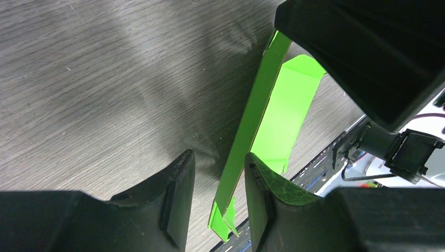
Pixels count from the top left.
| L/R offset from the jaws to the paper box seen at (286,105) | Right: 8.2 cm |
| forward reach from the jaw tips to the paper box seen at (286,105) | 12.0 cm |
